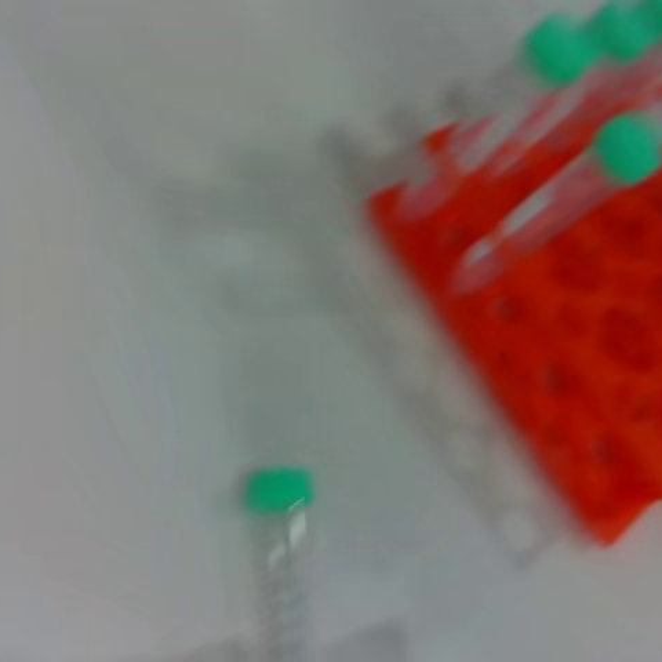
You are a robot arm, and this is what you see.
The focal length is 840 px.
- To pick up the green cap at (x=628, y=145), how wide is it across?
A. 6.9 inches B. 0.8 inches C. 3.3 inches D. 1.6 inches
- B
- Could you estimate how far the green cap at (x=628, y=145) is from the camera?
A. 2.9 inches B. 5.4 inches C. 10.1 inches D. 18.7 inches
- C
